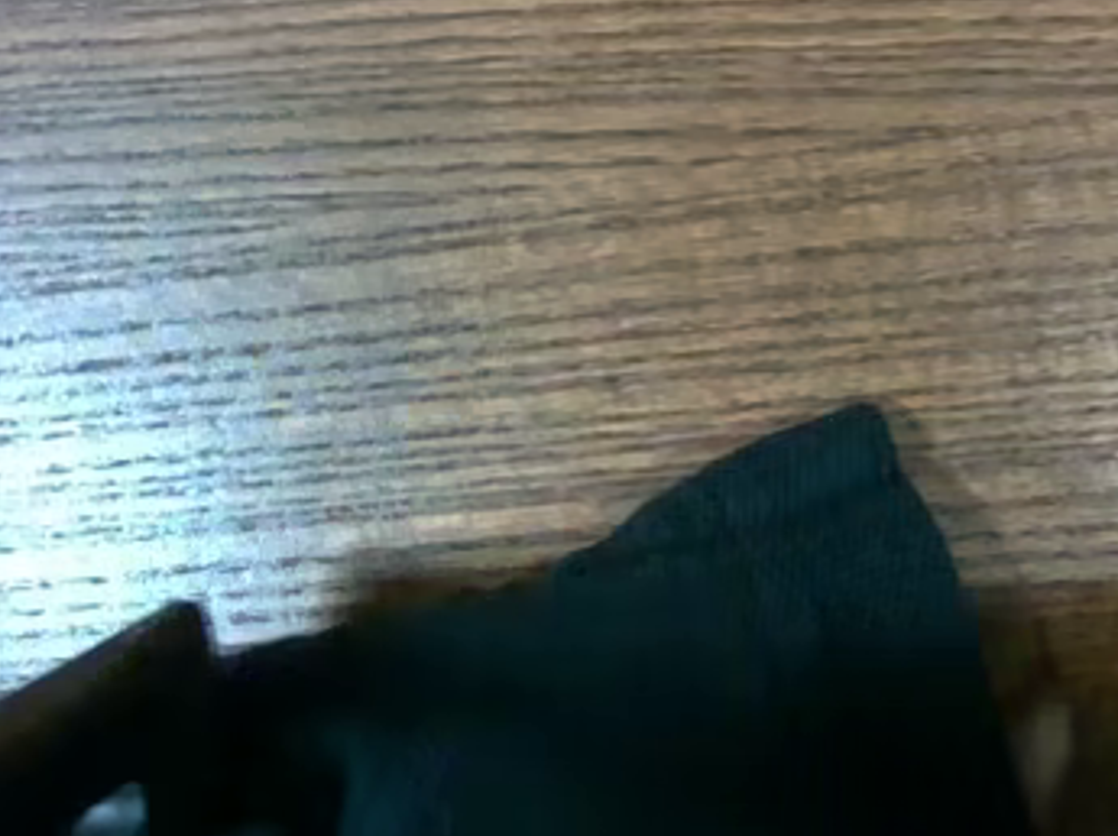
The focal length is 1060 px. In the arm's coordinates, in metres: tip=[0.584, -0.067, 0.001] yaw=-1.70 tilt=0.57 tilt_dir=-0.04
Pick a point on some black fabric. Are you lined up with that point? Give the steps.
Black fabric: pixel (701, 701)
Going straight down, the gripper lands at: (711, 647)
Error right in the picture ≈ 0.000 m
Error up in the picture ≈ -0.005 m
Picture right, in the arm's axes = (cos(yaw), sin(yaw)) = (cos(-1.70), sin(-1.70)) = (-0.129, -0.992)
Picture up, in the arm's axes = (-sin(yaw), cos(yaw)) = (0.992, -0.129)
Move = error right × picture right + error up × picture up = 0.000 × (-0.129, -0.992) + (-0.005) × (0.992, -0.129) = (-0.005, 0.001) m
Goal = tip + move = (0.584, -0.067) + (-0.005, 0.001) = (0.579, -0.066) m
Length of the move = √((-0.005)² + 0.001²) = 0.005 m
Lined up (within 0.02 m)? 0.005 < 0.02, so yes
